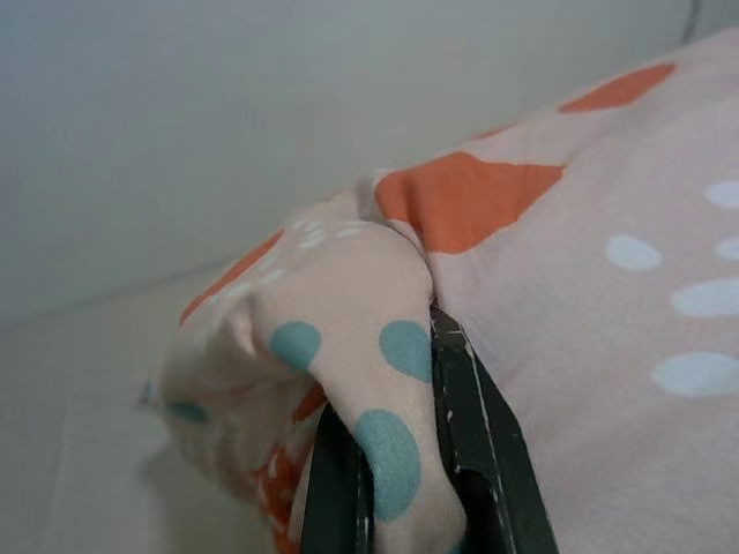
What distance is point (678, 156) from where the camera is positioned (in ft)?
0.402

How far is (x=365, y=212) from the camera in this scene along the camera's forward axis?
0.129 m

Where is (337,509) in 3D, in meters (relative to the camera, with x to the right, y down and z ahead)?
(-0.005, 0.030, 0.062)

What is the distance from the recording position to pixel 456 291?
0.354ft

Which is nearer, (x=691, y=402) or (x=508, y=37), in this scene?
(x=691, y=402)

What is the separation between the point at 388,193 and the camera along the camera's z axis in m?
0.129

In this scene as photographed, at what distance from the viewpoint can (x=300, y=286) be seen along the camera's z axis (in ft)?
0.303

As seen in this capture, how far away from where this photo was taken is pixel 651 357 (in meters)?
0.088

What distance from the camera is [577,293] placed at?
0.102 metres

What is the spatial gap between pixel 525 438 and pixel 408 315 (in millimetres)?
30

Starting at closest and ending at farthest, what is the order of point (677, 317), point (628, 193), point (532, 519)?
point (532, 519) < point (677, 317) < point (628, 193)

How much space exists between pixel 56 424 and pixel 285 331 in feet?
2.198

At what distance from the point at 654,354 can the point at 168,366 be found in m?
0.123

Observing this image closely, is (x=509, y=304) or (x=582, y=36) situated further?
(x=582, y=36)

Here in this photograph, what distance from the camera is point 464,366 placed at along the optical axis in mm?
77

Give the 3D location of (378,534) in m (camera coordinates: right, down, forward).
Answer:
(0.001, 0.034, 0.062)

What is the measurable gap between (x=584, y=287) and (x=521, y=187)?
0.038 m

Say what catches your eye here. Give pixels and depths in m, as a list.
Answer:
- pink pillow (348, 347): 0.077 m
